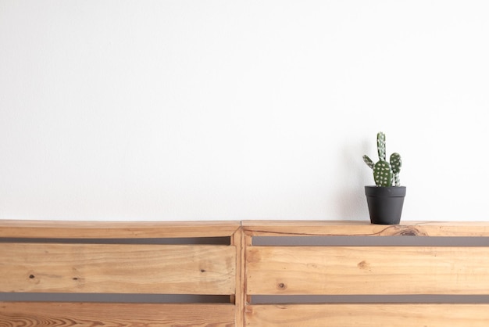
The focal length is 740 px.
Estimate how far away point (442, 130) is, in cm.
155.0
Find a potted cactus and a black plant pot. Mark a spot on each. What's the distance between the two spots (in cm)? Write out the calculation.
Potted cactus: at (385, 187), depth ≈ 143.3 cm
Black plant pot: at (385, 203), depth ≈ 143.2 cm
Gap across the image ≈ 3.2 cm
Depth gap = 143.3 − 143.2 = 0.1 cm
Straight-line distance = √(gap across the image² + depth gap²) = √(3.2² + 0.1²) = 3.2 cm
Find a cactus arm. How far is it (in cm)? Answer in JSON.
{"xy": [396, 167], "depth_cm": 146.5}
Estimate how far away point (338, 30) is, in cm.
155.2
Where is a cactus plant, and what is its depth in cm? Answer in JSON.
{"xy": [384, 167], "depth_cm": 143.2}
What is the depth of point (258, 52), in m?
1.544
